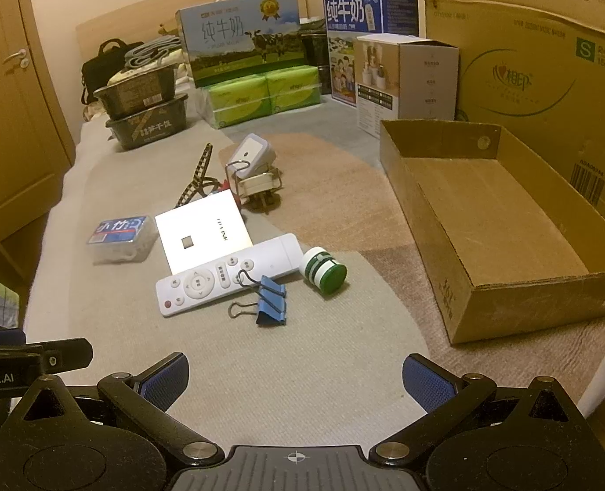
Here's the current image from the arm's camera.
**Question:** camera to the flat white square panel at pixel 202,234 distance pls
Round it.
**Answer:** 13 inches, roughly.

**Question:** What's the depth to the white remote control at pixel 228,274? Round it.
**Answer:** Its depth is about 12 inches.

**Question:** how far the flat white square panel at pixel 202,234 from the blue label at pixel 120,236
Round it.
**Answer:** About 4 inches.

